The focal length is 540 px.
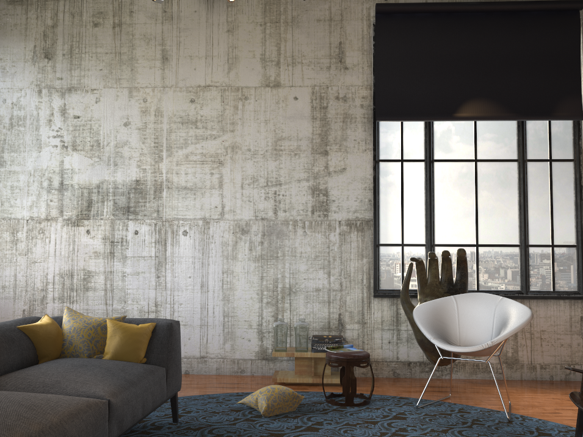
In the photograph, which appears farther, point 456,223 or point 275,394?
point 456,223

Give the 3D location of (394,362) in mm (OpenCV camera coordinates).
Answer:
(1213, 1701, 6308)

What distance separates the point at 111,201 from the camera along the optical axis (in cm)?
664

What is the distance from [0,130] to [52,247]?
163 centimetres

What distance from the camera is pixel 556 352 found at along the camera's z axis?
6.26 m

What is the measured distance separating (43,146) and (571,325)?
6717 mm

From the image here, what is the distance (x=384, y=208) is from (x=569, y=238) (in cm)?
222

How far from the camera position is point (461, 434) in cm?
399

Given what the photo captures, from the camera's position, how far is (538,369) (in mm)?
6243

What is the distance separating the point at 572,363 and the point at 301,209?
362cm

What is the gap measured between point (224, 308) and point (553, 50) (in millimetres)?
5015

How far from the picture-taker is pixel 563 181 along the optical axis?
6.58m

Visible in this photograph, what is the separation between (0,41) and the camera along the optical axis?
22.7ft

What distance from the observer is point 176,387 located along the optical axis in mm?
4077

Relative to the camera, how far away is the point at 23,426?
2.23 meters

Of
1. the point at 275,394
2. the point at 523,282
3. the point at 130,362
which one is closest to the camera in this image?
the point at 130,362

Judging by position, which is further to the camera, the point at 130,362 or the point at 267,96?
the point at 267,96

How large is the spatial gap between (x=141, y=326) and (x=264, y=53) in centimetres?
409

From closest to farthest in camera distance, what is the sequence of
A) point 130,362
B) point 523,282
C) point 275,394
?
point 130,362
point 275,394
point 523,282

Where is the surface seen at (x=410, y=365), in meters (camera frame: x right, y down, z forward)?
(1.40, 1.73, 6.30)

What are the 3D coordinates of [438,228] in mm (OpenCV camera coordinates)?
(1773, 127, 6569)

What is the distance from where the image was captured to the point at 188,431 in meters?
3.99

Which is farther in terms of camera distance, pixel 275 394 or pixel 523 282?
pixel 523 282
